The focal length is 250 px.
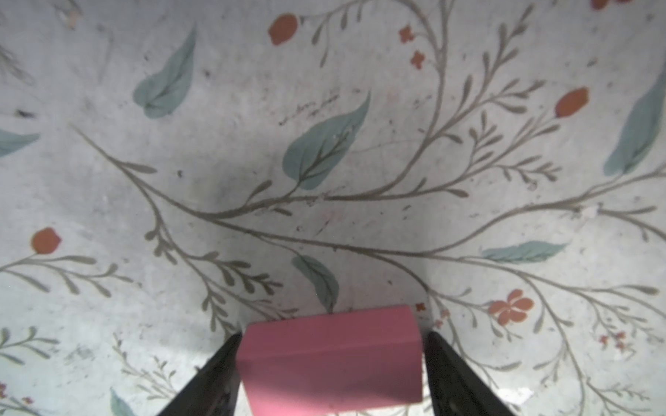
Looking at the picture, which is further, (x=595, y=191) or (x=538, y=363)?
(x=538, y=363)

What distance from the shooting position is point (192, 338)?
0.097 meters

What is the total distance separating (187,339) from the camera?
9.7cm

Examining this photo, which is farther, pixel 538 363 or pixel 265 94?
pixel 538 363

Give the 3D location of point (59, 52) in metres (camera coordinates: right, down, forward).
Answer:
(-0.073, -0.039, 0.066)

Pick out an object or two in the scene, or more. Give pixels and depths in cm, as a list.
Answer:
- pink bar [330, 367]: 8.2 cm

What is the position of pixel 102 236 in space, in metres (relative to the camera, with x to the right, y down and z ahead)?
(-0.077, 0.009, 0.083)

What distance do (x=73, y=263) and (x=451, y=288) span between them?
0.435ft

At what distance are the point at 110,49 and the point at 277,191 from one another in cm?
5.6

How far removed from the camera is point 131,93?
7.0 cm

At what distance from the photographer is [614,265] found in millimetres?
88

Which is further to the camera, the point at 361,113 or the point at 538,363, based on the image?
the point at 538,363

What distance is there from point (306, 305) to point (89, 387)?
3.90 inches

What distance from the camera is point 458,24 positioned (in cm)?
6.5

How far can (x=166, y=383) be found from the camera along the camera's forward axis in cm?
10.4

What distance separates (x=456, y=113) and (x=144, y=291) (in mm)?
118

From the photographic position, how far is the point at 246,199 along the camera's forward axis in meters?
0.079

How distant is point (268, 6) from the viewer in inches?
2.50
